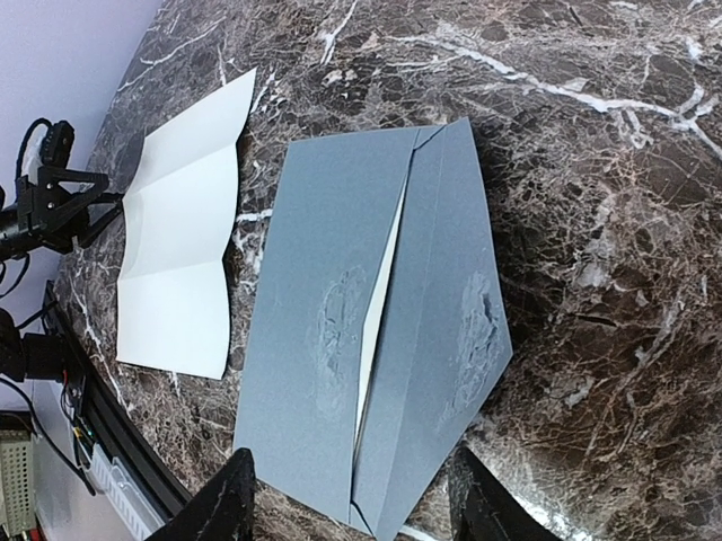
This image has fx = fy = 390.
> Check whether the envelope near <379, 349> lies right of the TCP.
Yes.
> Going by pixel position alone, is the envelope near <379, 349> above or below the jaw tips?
Above.
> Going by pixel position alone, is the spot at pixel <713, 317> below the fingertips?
No.
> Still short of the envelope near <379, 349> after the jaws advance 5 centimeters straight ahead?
Yes.
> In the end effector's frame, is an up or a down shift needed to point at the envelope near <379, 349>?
Down.
